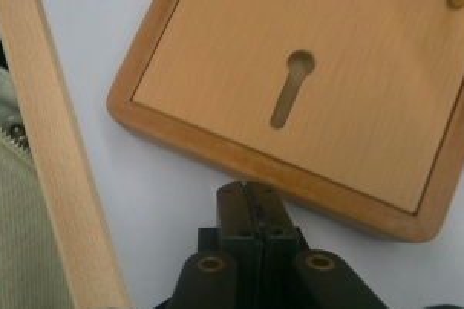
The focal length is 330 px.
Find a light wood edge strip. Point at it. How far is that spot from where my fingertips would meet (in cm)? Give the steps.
Where the fingertips would meet: at (241, 208), depth ≈ 11.2 cm
Light wood edge strip: at (55, 161), depth ≈ 15.2 cm
Ahead = object depth - fingertip depth = 15.2 - 11.2 = 4.0 cm
Right of the fingertips ≈ -8.2 cm
Down from the fingertips ≈ -1.9 cm
Total distance = √(ahead² + right² + down²) = √(4.0² + (-8.2)² + (-1.9)²) = 9.3 cm
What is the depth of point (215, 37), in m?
0.140
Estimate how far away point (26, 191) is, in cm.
16.0
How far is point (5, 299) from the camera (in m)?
0.159
